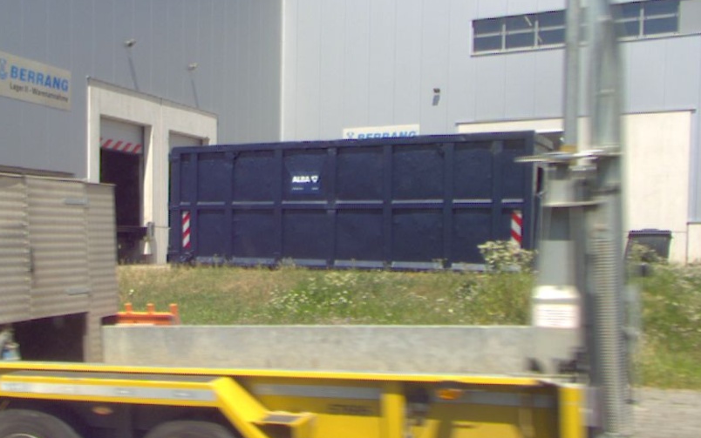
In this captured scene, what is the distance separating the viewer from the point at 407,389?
214 inches

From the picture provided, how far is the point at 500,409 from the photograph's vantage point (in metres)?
3.67

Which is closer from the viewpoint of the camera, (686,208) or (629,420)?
(629,420)

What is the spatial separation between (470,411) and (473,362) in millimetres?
2108

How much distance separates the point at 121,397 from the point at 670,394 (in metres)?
5.67

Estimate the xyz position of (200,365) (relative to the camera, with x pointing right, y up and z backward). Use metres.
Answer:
(-1.14, -1.07, -6.35)

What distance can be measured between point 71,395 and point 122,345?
102 inches

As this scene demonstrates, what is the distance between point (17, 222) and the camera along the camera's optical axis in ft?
18.3

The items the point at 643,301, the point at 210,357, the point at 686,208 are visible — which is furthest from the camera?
the point at 686,208

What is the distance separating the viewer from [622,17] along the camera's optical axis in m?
3.71

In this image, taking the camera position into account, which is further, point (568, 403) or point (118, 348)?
point (118, 348)

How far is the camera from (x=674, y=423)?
697 cm

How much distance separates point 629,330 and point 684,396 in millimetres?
4901

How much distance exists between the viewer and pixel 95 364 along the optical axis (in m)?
6.41

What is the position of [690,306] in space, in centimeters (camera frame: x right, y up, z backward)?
(373, -98, -1063)

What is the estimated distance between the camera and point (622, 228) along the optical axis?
146 inches

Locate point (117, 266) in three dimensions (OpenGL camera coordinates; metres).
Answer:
(-1.90, -0.37, -6.77)

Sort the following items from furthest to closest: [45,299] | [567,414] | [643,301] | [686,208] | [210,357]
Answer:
[686,208] → [210,357] → [45,299] → [643,301] → [567,414]

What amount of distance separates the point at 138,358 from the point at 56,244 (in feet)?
3.69

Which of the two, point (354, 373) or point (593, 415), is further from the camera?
point (354, 373)

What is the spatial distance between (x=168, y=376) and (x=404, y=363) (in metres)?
1.71

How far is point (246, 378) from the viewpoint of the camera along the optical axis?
19.7ft

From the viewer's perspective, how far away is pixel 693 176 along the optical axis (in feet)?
101
